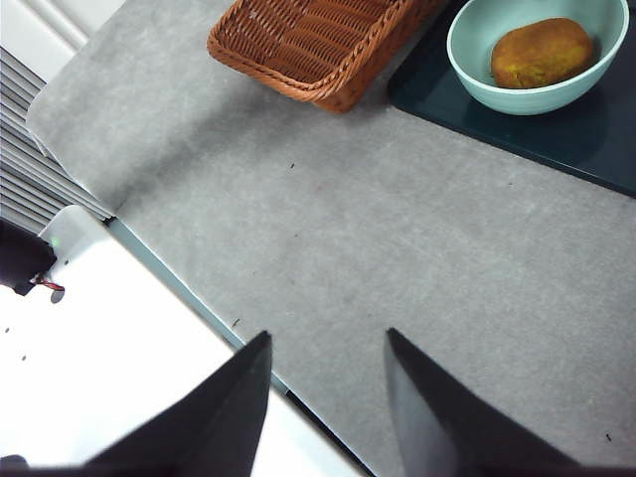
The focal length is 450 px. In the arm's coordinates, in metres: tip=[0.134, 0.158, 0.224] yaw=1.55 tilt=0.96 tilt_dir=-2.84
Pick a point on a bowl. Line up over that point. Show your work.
Bowl: pixel (484, 20)
Going straight down, the gripper lands at: (457, 431)
Offset right in the image ~ 0.073 m
Offset up in the image ~ 0.300 m
Image right, in the arm's axes = (cos(yaw), sin(yaw)) = (cos(1.55), sin(1.55)) = (0.021, 1.000)
Image up, in the arm's axes = (-sin(yaw), cos(yaw)) = (-1.000, 0.021)
Move = offset right * image right + offset up * image up = 0.073 * (0.021, 1.000) + 0.300 * (-1.000, 0.021) = (-0.298, 0.079) m
Target = tip + move = (0.134, 0.158) + (-0.298, 0.079) = (-0.164, 0.237) m
Length of the move = sqrt((-0.298)**2 + 0.079**2) = 0.308 m
Lined up before moving (within 0.02 m)? 0.308 >= 0.02, so no
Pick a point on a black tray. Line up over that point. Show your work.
Black tray: pixel (586, 138)
Going straight down, the gripper lands at: (457, 431)
Offset right in the image ~ 0.122 m
Offset up in the image ~ 0.194 m
Image right, in the arm's axes = (cos(yaw), sin(yaw)) = (cos(1.55), sin(1.55)) = (0.021, 1.000)
Image up, in the arm's axes = (-sin(yaw), cos(yaw)) = (-1.000, 0.021)
Move = offset right * image right + offset up * image up = 0.122 * (0.021, 1.000) + 0.194 * (-1.000, 0.021) = (-0.191, 0.126) m
Target = tip + move = (0.134, 0.158) + (-0.191, 0.126) = (-0.057, 0.284) m
Length of the move = sqrt((-0.191)**2 + 0.126**2) = 0.229 m
Lined up before moving (within 0.02 m)? 0.229 >= 0.02, so no
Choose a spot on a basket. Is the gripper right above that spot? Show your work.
Basket: pixel (319, 52)
Going straight down, the gripper lands at: (457, 431)
Offset right in the image ~ -0.086 m
Offset up in the image ~ 0.367 m
Image right, in the arm's axes = (cos(yaw), sin(yaw)) = (cos(1.55), sin(1.55)) = (0.021, 1.000)
Image up, in the arm's axes = (-sin(yaw), cos(yaw)) = (-1.000, 0.021)
Move = offset right * image right + offset up * image up = -0.086 * (0.021, 1.000) + 0.367 * (-1.000, 0.021) = (-0.369, -0.078) m
Target = tip + move = (0.134, 0.158) + (-0.369, -0.078) = (-0.235, 0.080) m
Length of the move = sqrt((-0.369)**2 + (-0.078)**2) = 0.377 m
Lined up (within 0.02 m)? 0.377 >= 0.02, so no
